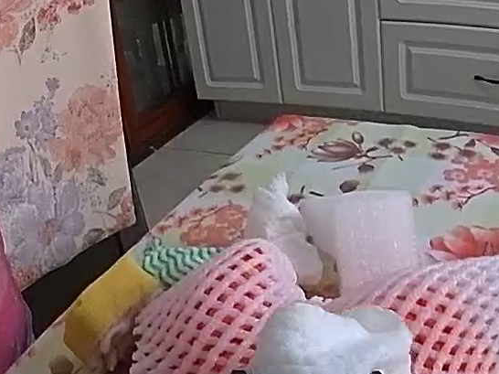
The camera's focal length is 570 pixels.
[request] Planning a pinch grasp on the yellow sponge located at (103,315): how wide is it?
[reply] Best guess: 0.031 metres.
